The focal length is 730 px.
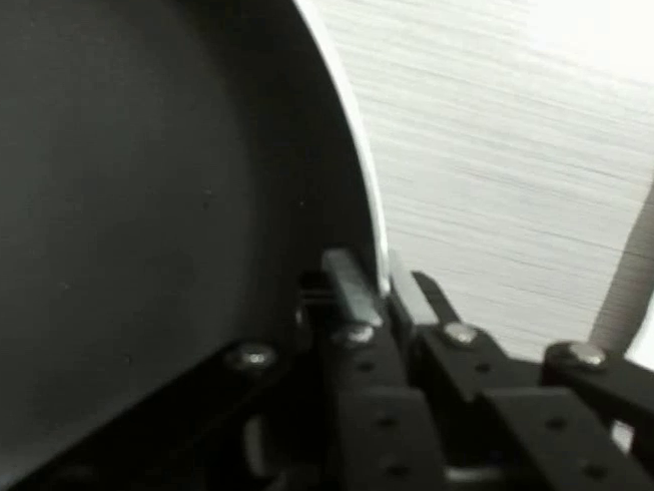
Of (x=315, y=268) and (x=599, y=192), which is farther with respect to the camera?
(x=599, y=192)

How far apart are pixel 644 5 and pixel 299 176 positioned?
136 millimetres

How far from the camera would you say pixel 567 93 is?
0.254 metres

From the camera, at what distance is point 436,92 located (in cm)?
24.6

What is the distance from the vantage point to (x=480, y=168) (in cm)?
25.7

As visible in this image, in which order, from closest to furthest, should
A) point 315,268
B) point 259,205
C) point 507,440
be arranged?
point 507,440
point 315,268
point 259,205

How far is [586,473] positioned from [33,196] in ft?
0.614

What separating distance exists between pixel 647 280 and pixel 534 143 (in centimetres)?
6.8

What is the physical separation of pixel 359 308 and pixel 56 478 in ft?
0.221

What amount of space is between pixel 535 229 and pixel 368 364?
16.0 centimetres

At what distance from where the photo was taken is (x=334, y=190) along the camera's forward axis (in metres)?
0.170

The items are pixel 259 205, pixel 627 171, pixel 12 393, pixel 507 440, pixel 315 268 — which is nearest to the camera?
pixel 507 440

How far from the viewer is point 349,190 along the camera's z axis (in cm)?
15.9

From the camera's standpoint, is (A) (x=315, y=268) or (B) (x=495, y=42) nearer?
(A) (x=315, y=268)

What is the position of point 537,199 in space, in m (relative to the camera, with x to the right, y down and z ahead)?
(0.071, -0.016, 0.264)

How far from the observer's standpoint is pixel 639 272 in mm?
279

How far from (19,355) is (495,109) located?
0.179m

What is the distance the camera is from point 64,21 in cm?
21.2

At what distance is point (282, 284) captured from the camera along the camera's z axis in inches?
8.05

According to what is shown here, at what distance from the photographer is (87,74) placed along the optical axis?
0.218 meters

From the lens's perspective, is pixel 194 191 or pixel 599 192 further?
pixel 599 192

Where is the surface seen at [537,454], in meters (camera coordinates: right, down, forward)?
(0.026, 0.026, 0.098)

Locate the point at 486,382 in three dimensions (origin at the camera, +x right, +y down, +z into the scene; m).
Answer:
(0.024, 0.021, 0.120)
